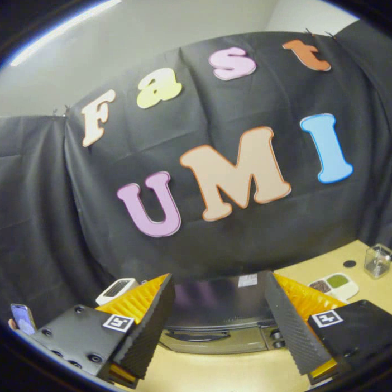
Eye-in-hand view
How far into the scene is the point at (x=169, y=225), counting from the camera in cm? 77.1 cm
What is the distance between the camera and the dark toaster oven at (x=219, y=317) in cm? 29.4 cm
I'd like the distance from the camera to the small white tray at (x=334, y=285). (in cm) 39.2 cm
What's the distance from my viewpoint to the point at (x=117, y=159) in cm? 78.5 cm
